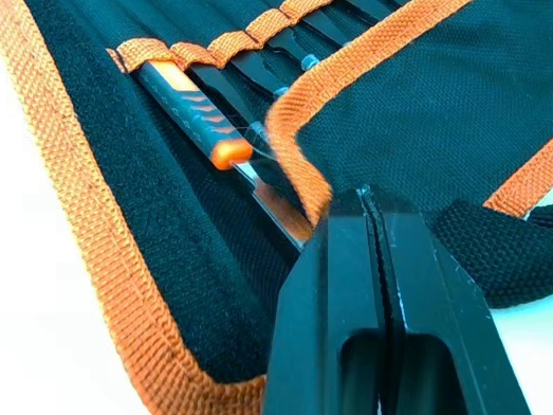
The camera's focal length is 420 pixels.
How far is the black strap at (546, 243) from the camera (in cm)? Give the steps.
True span ≈ 2.1 cm
Endpoints: (546, 207), (546, 297)
Apparent span = 297 - 207 = 90 px
Depth = focal length * true span / apparent span = 420 * 2.1 / 90 = 9.8 cm
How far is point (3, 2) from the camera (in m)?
0.12
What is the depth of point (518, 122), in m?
0.12
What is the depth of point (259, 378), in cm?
6.8
